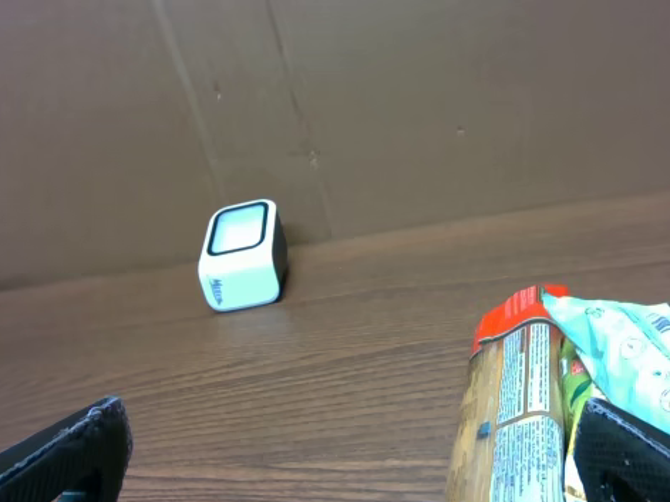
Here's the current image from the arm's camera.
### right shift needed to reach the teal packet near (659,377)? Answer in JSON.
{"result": true}

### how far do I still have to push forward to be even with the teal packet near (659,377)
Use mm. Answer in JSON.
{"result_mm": 92}

